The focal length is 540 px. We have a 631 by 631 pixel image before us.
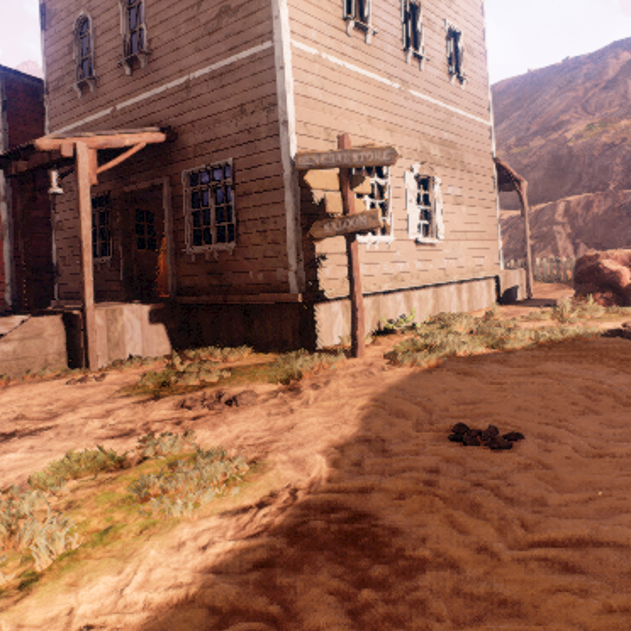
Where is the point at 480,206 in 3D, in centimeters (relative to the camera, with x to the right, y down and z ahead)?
(430, -285, 1346)

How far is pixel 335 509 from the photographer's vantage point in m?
3.49

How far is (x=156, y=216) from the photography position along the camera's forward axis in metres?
12.8

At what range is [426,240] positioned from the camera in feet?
37.1

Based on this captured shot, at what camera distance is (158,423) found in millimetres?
5632

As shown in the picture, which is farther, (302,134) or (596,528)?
(302,134)

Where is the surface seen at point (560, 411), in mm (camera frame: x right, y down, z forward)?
(2273, 873, 4924)

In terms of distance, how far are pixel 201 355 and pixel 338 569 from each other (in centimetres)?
685

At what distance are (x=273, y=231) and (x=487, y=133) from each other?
8178mm

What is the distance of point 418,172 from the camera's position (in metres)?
11.1

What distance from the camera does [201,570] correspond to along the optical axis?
118 inches

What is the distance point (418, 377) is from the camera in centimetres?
639

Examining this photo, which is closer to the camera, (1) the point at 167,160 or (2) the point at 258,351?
(2) the point at 258,351

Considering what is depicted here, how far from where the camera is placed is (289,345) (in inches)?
352

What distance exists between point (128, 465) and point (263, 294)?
180 inches

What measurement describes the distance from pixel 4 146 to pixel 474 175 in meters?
12.1

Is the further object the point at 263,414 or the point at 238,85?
the point at 238,85

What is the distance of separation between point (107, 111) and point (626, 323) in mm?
11115

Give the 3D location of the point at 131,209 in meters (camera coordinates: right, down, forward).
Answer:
(-3.82, -2.28, 11.70)

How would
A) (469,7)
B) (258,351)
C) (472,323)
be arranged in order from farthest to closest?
(469,7) → (472,323) → (258,351)

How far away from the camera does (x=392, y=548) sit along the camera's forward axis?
2929 mm

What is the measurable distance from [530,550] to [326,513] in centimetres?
120

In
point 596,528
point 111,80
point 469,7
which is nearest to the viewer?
point 596,528
